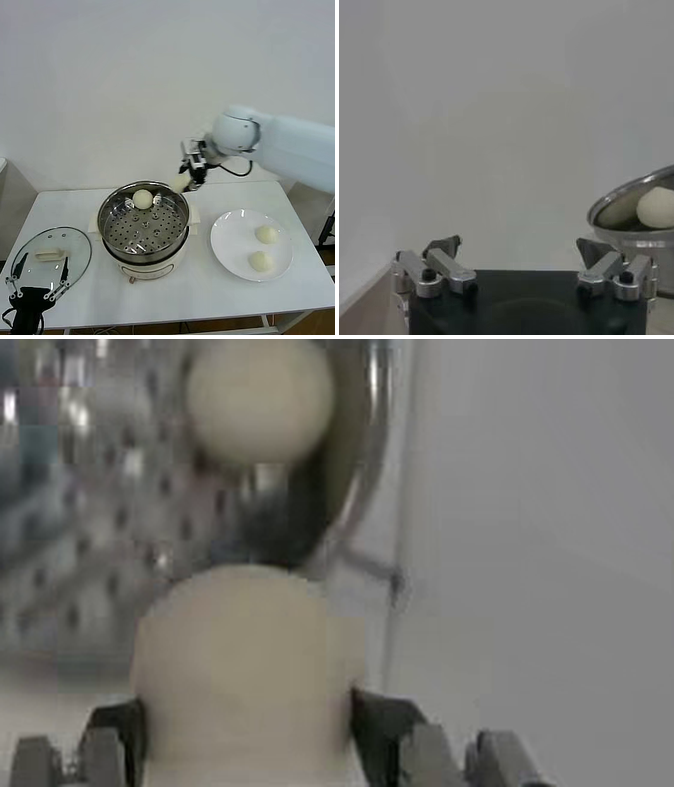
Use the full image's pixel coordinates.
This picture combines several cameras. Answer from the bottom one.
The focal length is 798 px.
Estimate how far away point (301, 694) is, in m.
0.227
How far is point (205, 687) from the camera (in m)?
0.226
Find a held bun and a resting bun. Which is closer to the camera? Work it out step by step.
Held bun: at (240, 642), depth ≈ 22.9 cm
Resting bun: at (259, 387), depth ≈ 39.0 cm
Compare the depths: 22.9 < 39.0
Closer to the camera: held bun
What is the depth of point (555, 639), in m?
0.506
